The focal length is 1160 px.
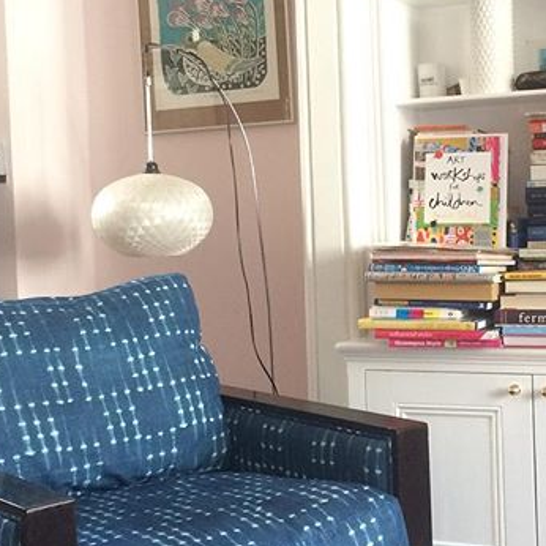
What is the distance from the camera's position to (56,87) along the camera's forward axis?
3695mm

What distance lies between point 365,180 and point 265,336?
87 cm

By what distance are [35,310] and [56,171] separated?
4.86 ft

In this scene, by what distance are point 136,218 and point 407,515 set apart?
108 cm

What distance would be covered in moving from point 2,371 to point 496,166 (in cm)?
133

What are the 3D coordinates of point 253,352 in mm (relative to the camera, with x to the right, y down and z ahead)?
(-59, 243, 3569)

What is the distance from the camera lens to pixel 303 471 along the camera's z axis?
2284 mm

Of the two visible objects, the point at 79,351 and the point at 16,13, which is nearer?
the point at 79,351

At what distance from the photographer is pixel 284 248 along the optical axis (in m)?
3.49

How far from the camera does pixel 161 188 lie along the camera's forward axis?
2.87 metres

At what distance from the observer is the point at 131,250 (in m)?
2.89

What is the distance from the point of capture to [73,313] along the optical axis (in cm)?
230

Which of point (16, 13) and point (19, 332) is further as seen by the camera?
point (16, 13)

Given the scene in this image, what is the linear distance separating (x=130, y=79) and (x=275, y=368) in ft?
3.40

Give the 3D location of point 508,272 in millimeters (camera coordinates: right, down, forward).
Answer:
(534, -1, 2598)

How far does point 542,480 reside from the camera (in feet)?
8.34

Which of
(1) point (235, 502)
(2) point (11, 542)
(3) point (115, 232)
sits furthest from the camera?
(3) point (115, 232)

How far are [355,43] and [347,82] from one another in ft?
0.34

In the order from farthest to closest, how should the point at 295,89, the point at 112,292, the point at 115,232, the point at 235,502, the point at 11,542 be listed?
1. the point at 295,89
2. the point at 115,232
3. the point at 112,292
4. the point at 235,502
5. the point at 11,542

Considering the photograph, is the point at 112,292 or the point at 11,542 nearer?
the point at 11,542

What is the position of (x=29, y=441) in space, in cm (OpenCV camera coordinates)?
(-43, 30, 210)

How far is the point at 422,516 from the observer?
2156mm

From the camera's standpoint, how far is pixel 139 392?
227 centimetres
